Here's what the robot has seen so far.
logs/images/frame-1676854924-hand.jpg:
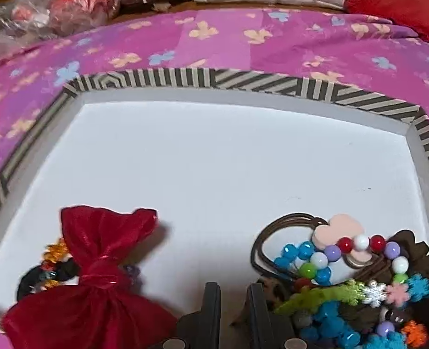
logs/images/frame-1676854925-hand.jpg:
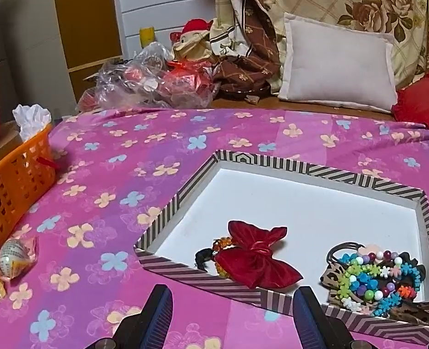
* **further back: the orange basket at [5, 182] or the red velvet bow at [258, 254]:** The orange basket.
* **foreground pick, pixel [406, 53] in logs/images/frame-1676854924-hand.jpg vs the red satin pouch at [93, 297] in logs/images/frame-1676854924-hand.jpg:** The red satin pouch at [93, 297] in logs/images/frame-1676854924-hand.jpg.
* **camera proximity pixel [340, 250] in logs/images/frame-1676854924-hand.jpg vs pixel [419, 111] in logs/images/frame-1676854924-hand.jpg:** Pixel [340, 250] in logs/images/frame-1676854924-hand.jpg.
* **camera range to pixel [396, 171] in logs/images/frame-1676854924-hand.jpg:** 0.192 m.
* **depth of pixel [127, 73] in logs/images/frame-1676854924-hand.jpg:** 0.244 m.
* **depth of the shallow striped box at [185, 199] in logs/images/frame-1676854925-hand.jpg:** 0.380 m.
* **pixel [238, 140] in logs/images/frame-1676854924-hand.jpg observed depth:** 0.219 m.
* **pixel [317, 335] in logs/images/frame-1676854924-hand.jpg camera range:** 0.103 m.
